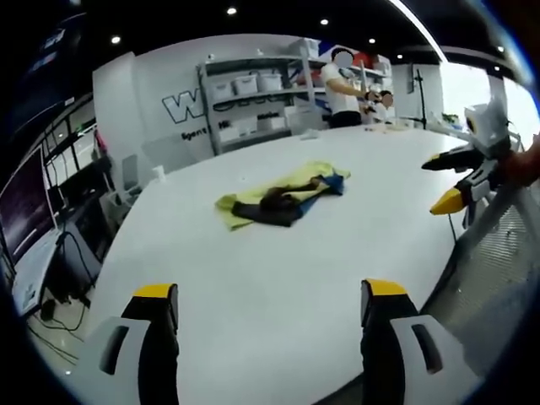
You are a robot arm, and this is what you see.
Q: From this vantage point, how far off is the big white table at <278, 278>? [m] Use a full sentence.
A: By my estimate, the big white table at <278, 278> is 0.231 m from the camera.
Q: What is the distance between the camera and the crumpled garment at <278, 203>? [m] Use a full sentence.
A: The crumpled garment at <278, 203> sits 0.360 m from the camera.
Q: Between point <218, 109> and the yellow-green template sheet at <226, 202>, what's closest to the camera? Use a full sentence.
A: Point <218, 109> and the yellow-green template sheet at <226, 202> differ in depth, and the closer of them is the yellow-green template sheet at <226, 202>.
Q: Estimate the camera's range to point <321, 98>. [m] Use a full sentence.
A: The range from the camera to point <321, 98> is 3.024 m.
Q: What's the camera's distance to point <162, 194>? [m] Use a full sentence.
A: The depth of point <162, 194> is 0.639 m.
Q: What distance separates the yellow-green template sheet at <226, 202> from the crumpled garment at <278, 203>? [m] Use a full sentence.
A: The straight-line distance between the yellow-green template sheet at <226, 202> and the crumpled garment at <278, 203> is 0.133 m.
Q: Find the depth of point <351, 182>. [m] Use a full sentence.
A: Point <351, 182> is at a depth of 0.449 m.
